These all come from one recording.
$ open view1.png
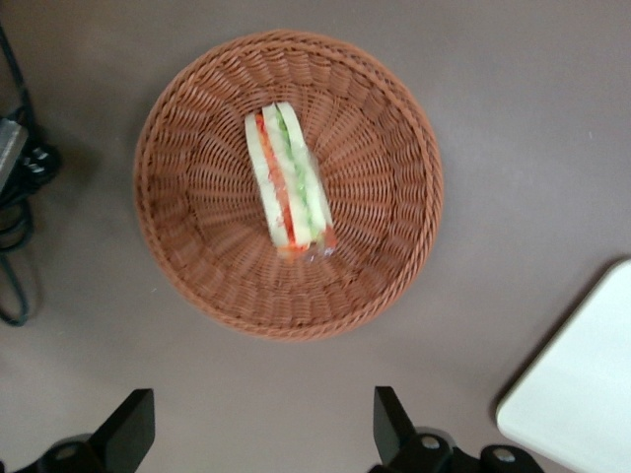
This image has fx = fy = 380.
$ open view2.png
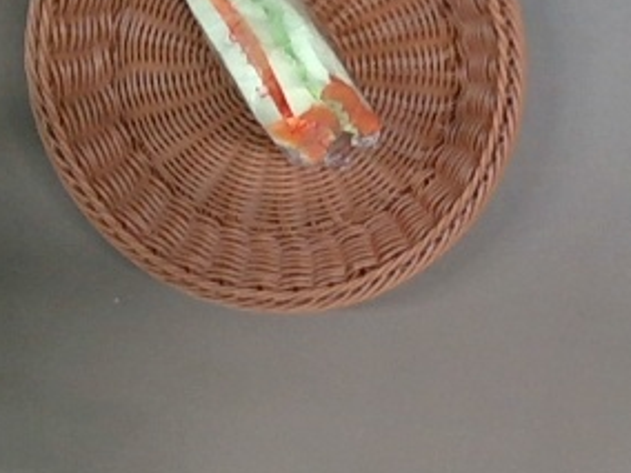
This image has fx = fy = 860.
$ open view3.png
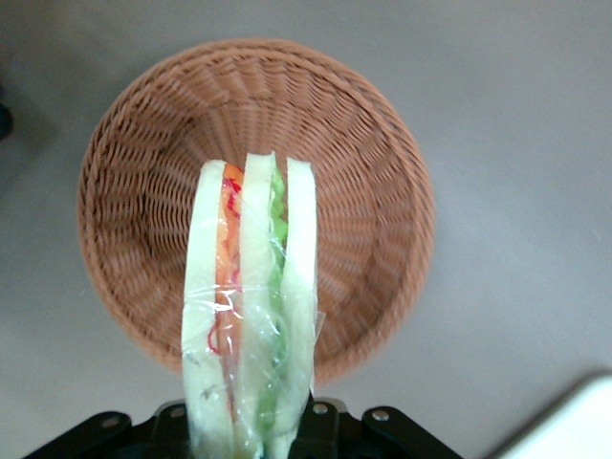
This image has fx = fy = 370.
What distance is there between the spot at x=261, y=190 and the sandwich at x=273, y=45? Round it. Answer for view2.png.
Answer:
14 centimeters
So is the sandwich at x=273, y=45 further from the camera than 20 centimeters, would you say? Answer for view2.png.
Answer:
yes
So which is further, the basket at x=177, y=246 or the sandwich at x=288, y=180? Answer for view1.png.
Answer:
the basket
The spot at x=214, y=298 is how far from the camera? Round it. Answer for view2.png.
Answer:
55 centimeters
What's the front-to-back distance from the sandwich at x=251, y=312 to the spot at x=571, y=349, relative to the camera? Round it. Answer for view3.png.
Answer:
25 centimeters
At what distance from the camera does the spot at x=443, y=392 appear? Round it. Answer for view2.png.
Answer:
61 centimeters
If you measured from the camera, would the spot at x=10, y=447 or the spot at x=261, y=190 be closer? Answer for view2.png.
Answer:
the spot at x=261, y=190
